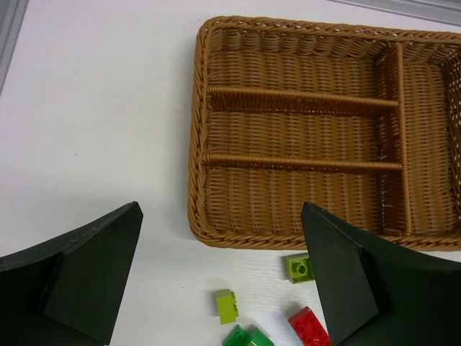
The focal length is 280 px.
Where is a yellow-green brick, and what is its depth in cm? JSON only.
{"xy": [226, 302], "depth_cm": 34.5}
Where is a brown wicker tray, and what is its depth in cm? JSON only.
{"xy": [336, 117], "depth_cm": 41.4}
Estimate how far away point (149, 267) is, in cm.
37.2
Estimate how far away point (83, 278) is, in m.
0.092
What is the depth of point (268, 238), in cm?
32.9
